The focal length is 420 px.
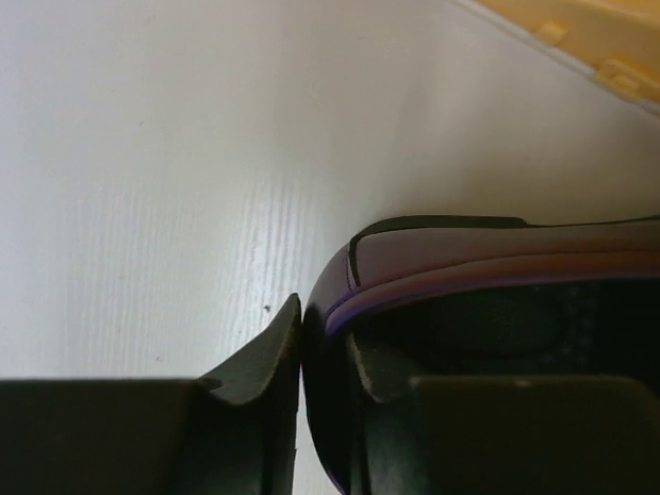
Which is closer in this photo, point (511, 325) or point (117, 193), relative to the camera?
point (511, 325)

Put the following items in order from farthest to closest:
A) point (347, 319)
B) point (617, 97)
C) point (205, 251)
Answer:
1. point (205, 251)
2. point (617, 97)
3. point (347, 319)

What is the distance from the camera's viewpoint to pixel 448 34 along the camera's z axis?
0.612ft

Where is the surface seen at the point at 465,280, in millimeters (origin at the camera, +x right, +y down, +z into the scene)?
(37, 9, 113)

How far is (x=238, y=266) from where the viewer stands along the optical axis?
0.225 metres

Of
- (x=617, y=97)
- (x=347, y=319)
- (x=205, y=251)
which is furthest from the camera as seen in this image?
(x=205, y=251)

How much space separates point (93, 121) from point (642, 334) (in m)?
0.297

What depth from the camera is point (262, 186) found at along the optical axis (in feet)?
0.706

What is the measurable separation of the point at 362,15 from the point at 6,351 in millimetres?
296

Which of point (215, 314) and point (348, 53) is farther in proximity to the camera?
point (215, 314)

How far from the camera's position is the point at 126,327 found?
0.245 meters

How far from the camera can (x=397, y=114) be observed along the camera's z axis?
0.197m

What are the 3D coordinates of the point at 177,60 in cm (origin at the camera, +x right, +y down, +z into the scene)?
(-7.9, -9.7, 21.2)

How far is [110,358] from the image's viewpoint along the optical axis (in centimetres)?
25.1

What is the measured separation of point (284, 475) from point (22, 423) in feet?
0.183

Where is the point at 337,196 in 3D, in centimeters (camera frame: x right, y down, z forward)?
(0.4, -2.6, 20.9)

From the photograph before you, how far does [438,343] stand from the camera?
197 mm

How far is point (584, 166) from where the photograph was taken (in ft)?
0.610

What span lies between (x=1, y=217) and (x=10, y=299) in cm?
5.2

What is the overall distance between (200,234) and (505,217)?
0.156 m

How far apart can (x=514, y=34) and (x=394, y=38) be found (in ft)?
0.172

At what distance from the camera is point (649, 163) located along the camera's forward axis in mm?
181

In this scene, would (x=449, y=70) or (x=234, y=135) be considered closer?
(x=449, y=70)
